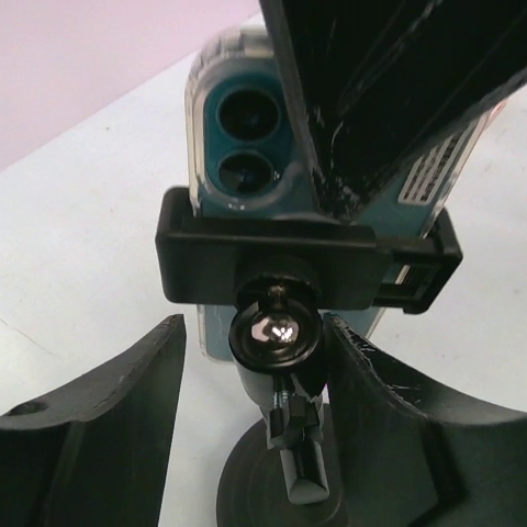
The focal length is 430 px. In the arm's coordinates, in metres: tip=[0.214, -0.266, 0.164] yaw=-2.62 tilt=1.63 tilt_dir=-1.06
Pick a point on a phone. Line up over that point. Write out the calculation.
Phone: pixel (247, 167)
Where the gripper would land: (245, 327)
Offset right in the image ≈ 0.011 m
Offset up in the image ≈ 0.018 m
Image right, in the arm's axes = (cos(yaw), sin(yaw)) = (cos(-2.62), sin(-2.62)) = (-0.867, -0.498)
Image up, in the arm's axes = (-sin(yaw), cos(yaw)) = (0.498, -0.867)
Move = offset right × image right + offset up × image up = 0.011 × (-0.867, -0.498) + 0.018 × (0.498, -0.867) = (-0.001, -0.021) m
New position = tip + move = (0.214, -0.266) + (-0.001, -0.021) = (0.213, -0.287) m
Distance to move = √((-0.001)² + (-0.021)²) = 0.021 m
Already lined up (within 0.02 m)? 0.021 ≥ 0.02, so no
